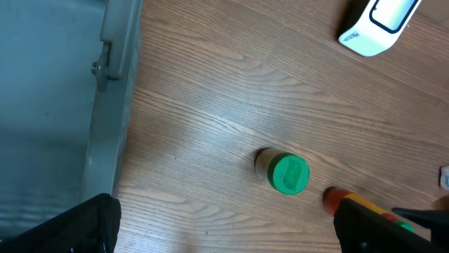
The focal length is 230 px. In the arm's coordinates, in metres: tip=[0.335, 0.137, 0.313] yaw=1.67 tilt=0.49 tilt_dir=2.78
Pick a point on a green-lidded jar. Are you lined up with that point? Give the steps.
Green-lidded jar: at (281, 167)
Going straight down, the gripper lands at: (183, 141)
Offset right in the image: about 0.147 m
Offset up in the image: about -0.036 m
Image right, in the arm's axes = (cos(yaw), sin(yaw)) = (cos(1.67), sin(1.67)) = (-0.099, 0.995)
Image up, in the arm's axes = (-sin(yaw), cos(yaw)) = (-0.995, -0.099)
Move = offset right * image right + offset up * image up = 0.147 * (-0.099, 0.995) + (-0.036) * (-0.995, -0.099) = (0.021, 0.150) m
New position = tip + move = (0.335, 0.137) + (0.021, 0.150) = (0.356, 0.287) m
Length of the move = sqrt(0.021^2 + 0.150^2) = 0.151 m
Lined up (within 0.02 m)? 0.151 >= 0.02, so no
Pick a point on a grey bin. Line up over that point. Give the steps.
Grey bin: at (66, 105)
Going straight down, the gripper lands at: (183, 141)
Offset right in the image: about -0.186 m
Offset up in the image: about 0.059 m
Image right, in the arm's axes = (cos(yaw), sin(yaw)) = (cos(1.67), sin(1.67)) = (-0.099, 0.995)
Image up, in the arm's axes = (-sin(yaw), cos(yaw)) = (-0.995, -0.099)
Move = offset right * image right + offset up * image up = -0.186 * (-0.099, 0.995) + 0.059 * (-0.995, -0.099) = (-0.040, -0.191) m
New position = tip + move = (0.335, 0.137) + (-0.040, -0.191) = (0.295, -0.054) m
Length of the move = sqrt((-0.040)^2 + (-0.191)^2) = 0.195 m
Lined up before the move (within 0.02 m)? 0.195 >= 0.02, so no
